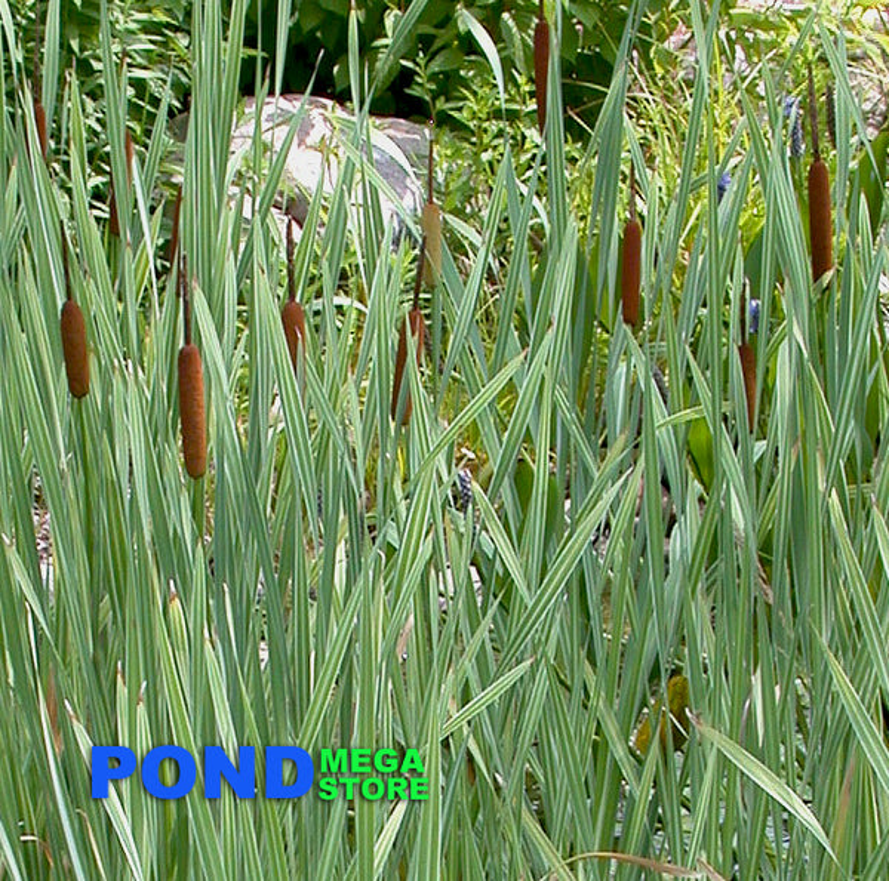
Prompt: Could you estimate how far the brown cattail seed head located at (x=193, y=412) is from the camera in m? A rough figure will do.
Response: 2.6

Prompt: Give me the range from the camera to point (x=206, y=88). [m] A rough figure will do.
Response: 2.8

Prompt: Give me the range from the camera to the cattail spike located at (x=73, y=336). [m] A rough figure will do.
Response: 2.7

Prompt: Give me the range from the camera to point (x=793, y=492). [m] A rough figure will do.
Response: 3.0

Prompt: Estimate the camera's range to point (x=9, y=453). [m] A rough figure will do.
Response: 2.8

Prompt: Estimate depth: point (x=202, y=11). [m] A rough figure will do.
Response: 2.9

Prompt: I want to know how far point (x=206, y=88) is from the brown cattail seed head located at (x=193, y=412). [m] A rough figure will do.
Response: 0.4

